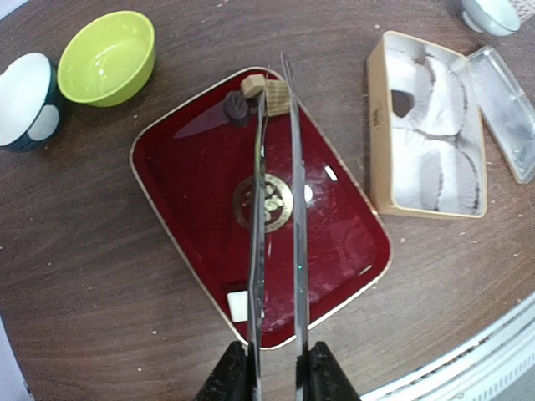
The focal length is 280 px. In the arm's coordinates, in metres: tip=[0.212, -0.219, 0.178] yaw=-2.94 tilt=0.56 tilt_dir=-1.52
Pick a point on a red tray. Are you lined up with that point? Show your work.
Red tray: pixel (194, 177)
Going straight down, the gripper lands at: (261, 287)
Gap right in the image: about -0.066 m
Gap up in the image: about 0.102 m
Image right, in the arm's axes = (cos(yaw), sin(yaw)) = (cos(-2.94), sin(-2.94)) = (-0.980, -0.200)
Image up, in the arm's axes = (-sin(yaw), cos(yaw)) = (0.200, -0.980)
Move = gap right * image right + gap up * image up = -0.066 * (-0.980, -0.200) + 0.102 * (0.200, -0.980) = (0.085, -0.087) m
Target = tip + move = (0.212, -0.219) + (0.085, -0.087) = (0.297, -0.306) m
Length of the move = sqrt(0.085^2 + (-0.087)^2) = 0.122 m
Lined up (within 0.02 m)? 0.122 >= 0.02, so no
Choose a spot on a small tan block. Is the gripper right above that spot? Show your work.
Small tan block: pixel (253, 83)
Going straight down, the gripper lands at: (261, 287)
Gap right in the image: about -0.011 m
Gap up in the image: about 0.189 m
Image right, in the arm's axes = (cos(yaw), sin(yaw)) = (cos(-2.94), sin(-2.94)) = (-0.980, -0.200)
Image up, in the arm's axes = (-sin(yaw), cos(yaw)) = (0.200, -0.980)
Move = gap right * image right + gap up * image up = -0.011 * (-0.980, -0.200) + 0.189 * (0.200, -0.980) = (0.049, -0.183) m
Target = tip + move = (0.212, -0.219) + (0.049, -0.183) = (0.261, -0.402) m
Length of the move = sqrt(0.049^2 + (-0.183)^2) = 0.189 m
Lined up (within 0.02 m)? 0.189 >= 0.02, so no
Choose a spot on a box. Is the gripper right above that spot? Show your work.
Box: pixel (428, 148)
Going straight down, the gripper lands at: (261, 287)
Gap right in the image: about 0.173 m
Gap up in the image: about 0.138 m
Image right, in the arm's axes = (cos(yaw), sin(yaw)) = (cos(-2.94), sin(-2.94)) = (-0.980, -0.200)
Image up, in the arm's axes = (-sin(yaw), cos(yaw)) = (0.200, -0.980)
Move = gap right * image right + gap up * image up = 0.173 * (-0.980, -0.200) + 0.138 * (0.200, -0.980) = (-0.142, -0.170) m
Target = tip + move = (0.212, -0.219) + (-0.142, -0.170) = (0.070, -0.389) m
Length of the move = sqrt((-0.142)^2 + (-0.170)^2) = 0.222 m
Lined up (within 0.02 m)? 0.222 >= 0.02, so no
